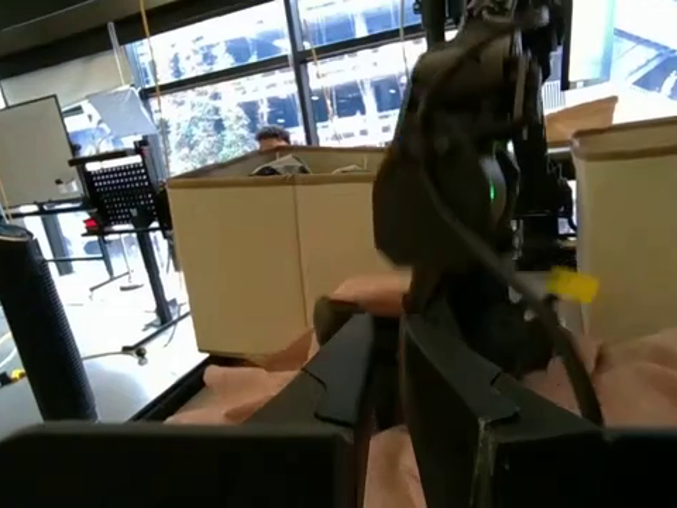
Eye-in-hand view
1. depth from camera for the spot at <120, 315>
319.4 cm
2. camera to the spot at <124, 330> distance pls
289.6 cm
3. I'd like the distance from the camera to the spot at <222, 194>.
47.9 cm
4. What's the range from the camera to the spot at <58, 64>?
366.1 cm
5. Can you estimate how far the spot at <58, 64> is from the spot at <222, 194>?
411.3 cm
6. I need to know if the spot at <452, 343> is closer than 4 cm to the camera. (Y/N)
N
